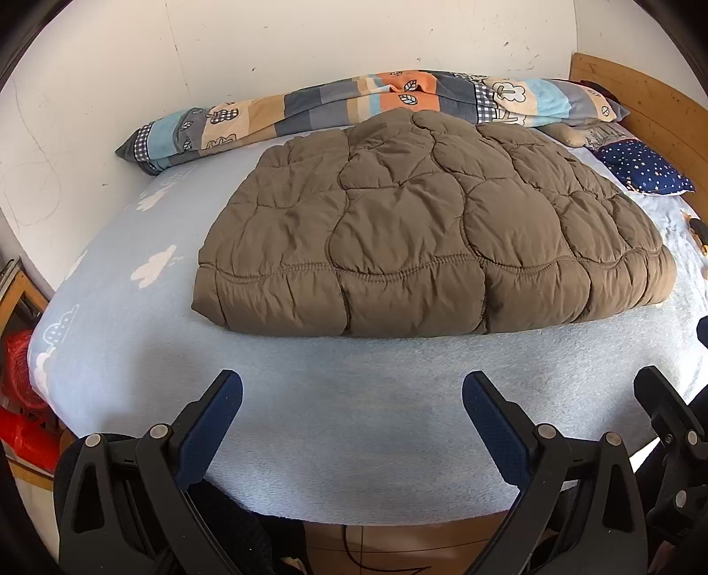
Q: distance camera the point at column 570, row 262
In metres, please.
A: The point at column 570, row 262 sits about 0.16 metres away.
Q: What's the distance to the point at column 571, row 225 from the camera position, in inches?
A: That's 7 inches.
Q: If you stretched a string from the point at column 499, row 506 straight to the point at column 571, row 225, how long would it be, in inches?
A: Looks like 9 inches.
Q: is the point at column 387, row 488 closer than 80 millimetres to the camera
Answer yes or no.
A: No
